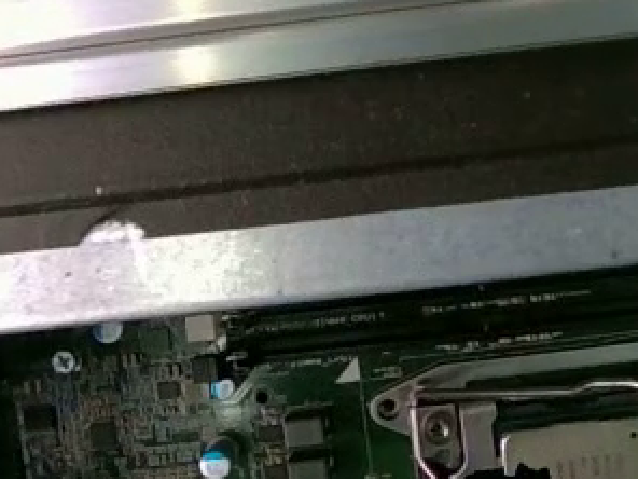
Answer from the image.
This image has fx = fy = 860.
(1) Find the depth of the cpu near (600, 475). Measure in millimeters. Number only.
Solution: 213
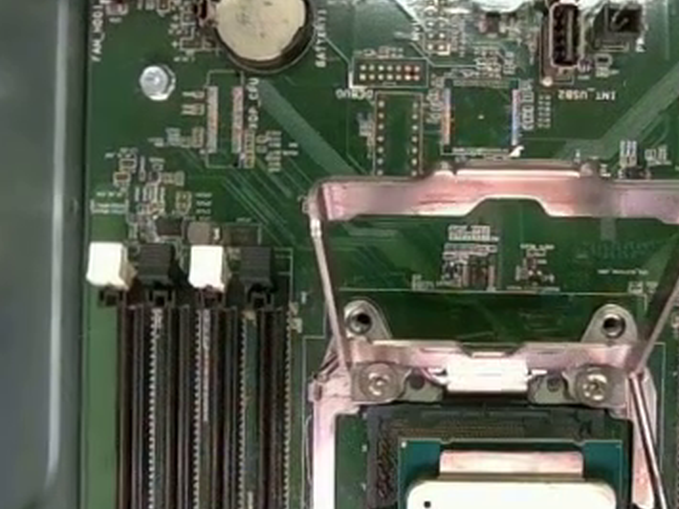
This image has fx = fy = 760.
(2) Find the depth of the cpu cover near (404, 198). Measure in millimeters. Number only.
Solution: 159
